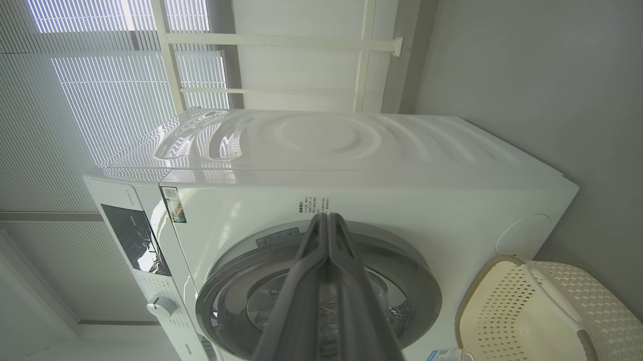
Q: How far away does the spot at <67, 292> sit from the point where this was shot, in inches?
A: about 74.4 inches
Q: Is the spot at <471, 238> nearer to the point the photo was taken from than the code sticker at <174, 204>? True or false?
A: false
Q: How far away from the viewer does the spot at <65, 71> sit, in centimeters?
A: about 116.0 centimeters
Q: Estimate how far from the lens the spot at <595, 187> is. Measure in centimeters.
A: about 39.4 centimeters
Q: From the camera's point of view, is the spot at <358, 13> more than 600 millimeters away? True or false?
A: true
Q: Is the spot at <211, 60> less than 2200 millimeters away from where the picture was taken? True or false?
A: true
